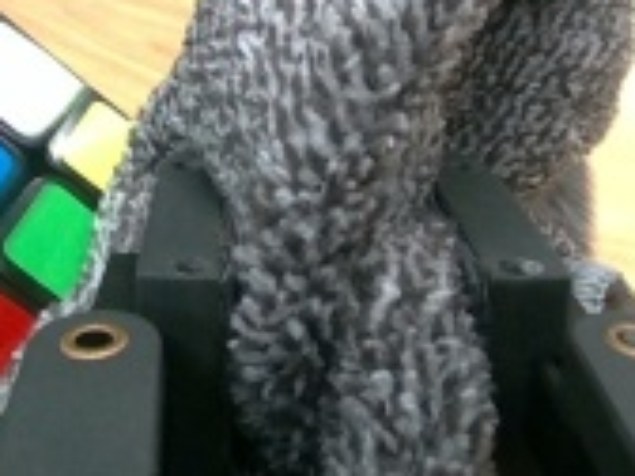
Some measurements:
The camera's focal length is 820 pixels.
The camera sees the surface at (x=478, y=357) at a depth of 7.9 cm.
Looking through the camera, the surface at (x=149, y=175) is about 9.6 cm away.
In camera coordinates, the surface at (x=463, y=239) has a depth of 8.5 cm.
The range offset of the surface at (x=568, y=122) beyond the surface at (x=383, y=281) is 2.3 cm.
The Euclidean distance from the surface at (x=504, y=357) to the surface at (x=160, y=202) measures 3.8 cm.
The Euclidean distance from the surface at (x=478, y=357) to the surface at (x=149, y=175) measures 4.3 cm.
